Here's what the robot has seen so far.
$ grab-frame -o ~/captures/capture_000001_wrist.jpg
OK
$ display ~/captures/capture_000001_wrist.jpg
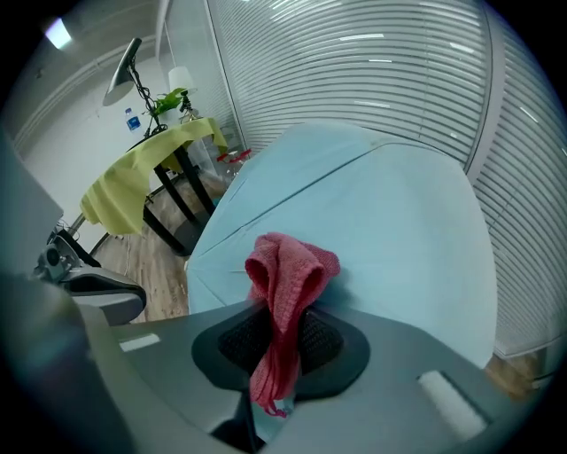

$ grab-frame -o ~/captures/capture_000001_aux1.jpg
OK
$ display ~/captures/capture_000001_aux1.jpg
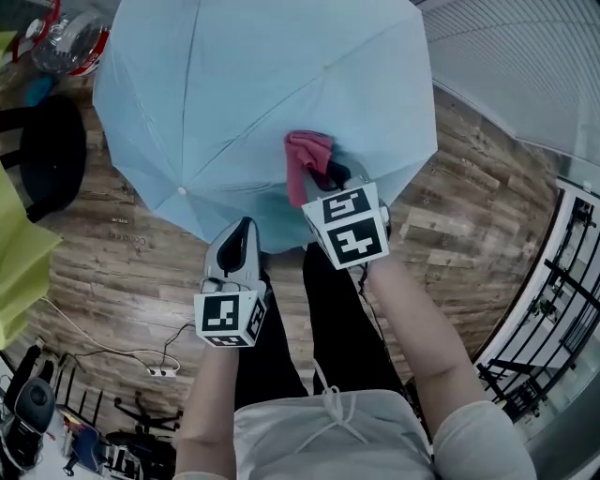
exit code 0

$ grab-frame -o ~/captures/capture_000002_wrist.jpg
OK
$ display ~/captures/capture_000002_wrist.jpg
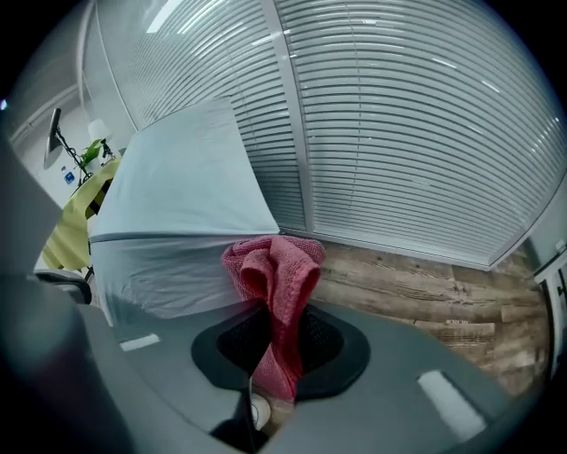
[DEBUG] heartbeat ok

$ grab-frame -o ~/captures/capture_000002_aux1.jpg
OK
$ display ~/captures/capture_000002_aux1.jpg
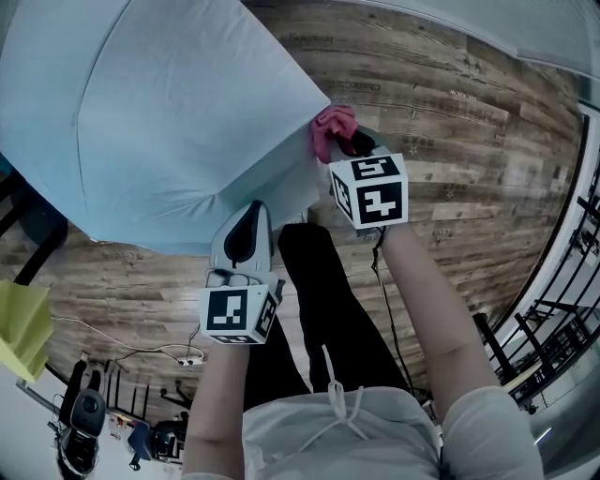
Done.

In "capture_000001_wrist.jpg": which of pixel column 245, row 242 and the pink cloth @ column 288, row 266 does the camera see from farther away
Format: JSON {"estimate": "pixel column 245, row 242"}
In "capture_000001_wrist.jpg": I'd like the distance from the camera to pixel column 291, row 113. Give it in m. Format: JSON {"estimate_m": 0.497}
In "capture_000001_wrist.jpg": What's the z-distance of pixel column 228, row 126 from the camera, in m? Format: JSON {"estimate_m": 0.894}
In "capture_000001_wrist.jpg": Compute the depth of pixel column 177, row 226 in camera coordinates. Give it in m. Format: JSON {"estimate_m": 1.256}
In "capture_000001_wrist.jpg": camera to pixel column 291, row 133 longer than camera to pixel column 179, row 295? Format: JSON {"estimate": false}
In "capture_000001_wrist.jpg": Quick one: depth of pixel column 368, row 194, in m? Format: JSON {"estimate_m": 0.125}
